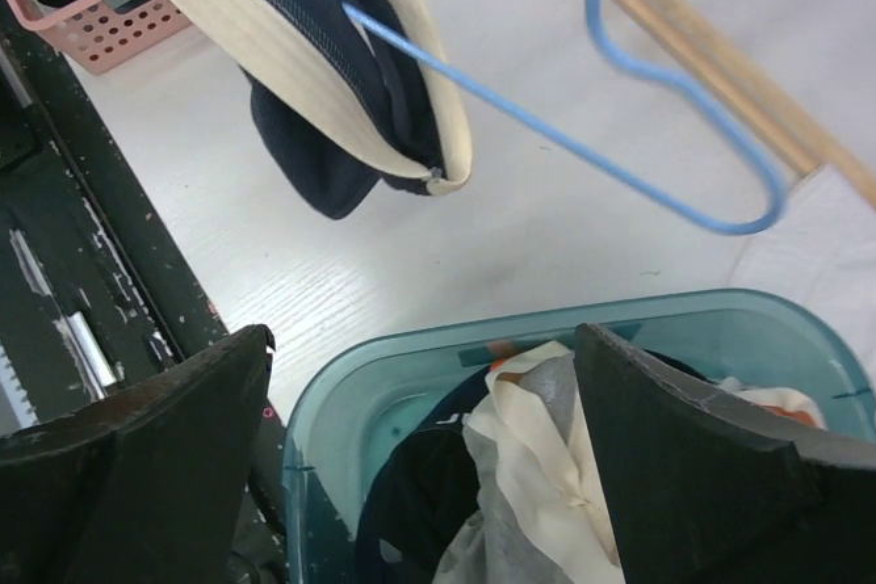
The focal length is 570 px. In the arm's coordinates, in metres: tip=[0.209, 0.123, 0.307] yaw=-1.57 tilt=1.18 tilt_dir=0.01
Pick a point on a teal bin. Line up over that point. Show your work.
Teal bin: pixel (744, 335)
Going straight down, the gripper lands at: (437, 403)
Error right in the picture: about 0.207 m
Error up in the picture: about 0.040 m
Picture right, in the arm's axes = (cos(yaw), sin(yaw)) = (cos(-1.57), sin(-1.57)) = (0.001, -1.000)
Picture up, in the arm's axes = (-sin(yaw), cos(yaw)) = (1.000, 0.001)
Move = error right * picture right + error up * picture up = 0.207 * (0.001, -1.000) + 0.040 * (1.000, 0.001) = (0.040, -0.207) m
Target = tip + move = (0.209, 0.123) + (0.040, -0.207) = (0.249, -0.084) m
Distance to move = sqrt(0.040^2 + (-0.207)^2) = 0.211 m
Lined up already (within 0.02 m)? 0.211 >= 0.02, so no
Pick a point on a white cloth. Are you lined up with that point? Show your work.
White cloth: pixel (833, 259)
Going straight down, the gripper lands at: (437, 403)
Error right in the picture: about 0.297 m
Error up in the picture: about 0.101 m
Picture right, in the arm's axes = (cos(yaw), sin(yaw)) = (cos(-1.57), sin(-1.57)) = (0.001, -1.000)
Picture up, in the arm's axes = (-sin(yaw), cos(yaw)) = (1.000, 0.001)
Move = error right * picture right + error up * picture up = 0.297 * (0.001, -1.000) + 0.101 * (1.000, 0.001) = (0.101, -0.297) m
Target = tip + move = (0.209, 0.123) + (0.101, -0.297) = (0.310, -0.174) m
Distance to move = sqrt(0.101^2 + (-0.297)^2) = 0.314 m
Lined up (within 0.02 m)? 0.314 >= 0.02, so no
